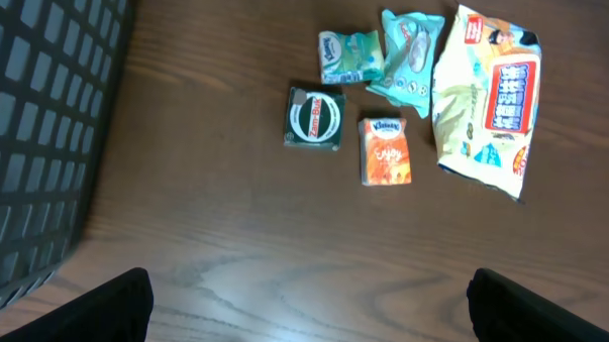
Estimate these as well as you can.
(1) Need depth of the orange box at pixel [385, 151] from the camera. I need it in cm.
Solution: The depth is 35.8cm.
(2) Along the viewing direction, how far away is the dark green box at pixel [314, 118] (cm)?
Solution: I'd say 36.4cm.
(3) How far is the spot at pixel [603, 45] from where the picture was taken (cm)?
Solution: The camera is 42.9cm from the spot at pixel [603, 45].
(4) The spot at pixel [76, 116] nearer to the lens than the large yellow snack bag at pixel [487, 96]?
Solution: Yes.
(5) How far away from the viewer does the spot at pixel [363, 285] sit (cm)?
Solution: Around 38.0cm.
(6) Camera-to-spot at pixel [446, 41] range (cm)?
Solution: About 37.4cm from the camera.
